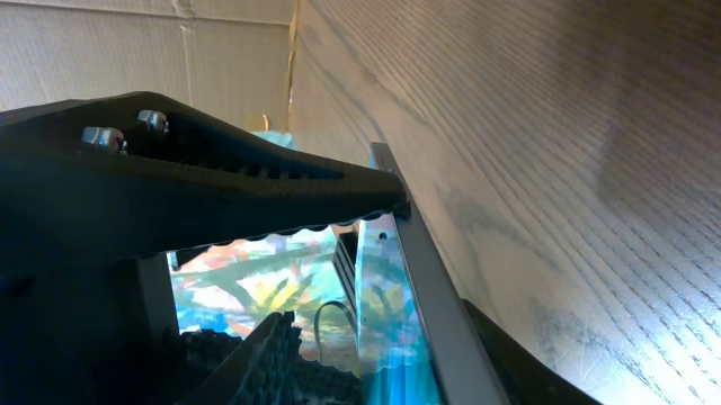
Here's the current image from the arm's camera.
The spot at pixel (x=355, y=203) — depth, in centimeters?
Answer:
8.4 centimeters
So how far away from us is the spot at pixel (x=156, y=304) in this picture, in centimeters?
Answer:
12.1 centimeters
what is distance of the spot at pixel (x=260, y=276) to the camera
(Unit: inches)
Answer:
43.2 inches
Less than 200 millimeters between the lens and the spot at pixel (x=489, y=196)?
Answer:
no
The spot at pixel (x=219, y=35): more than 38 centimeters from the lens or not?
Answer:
yes
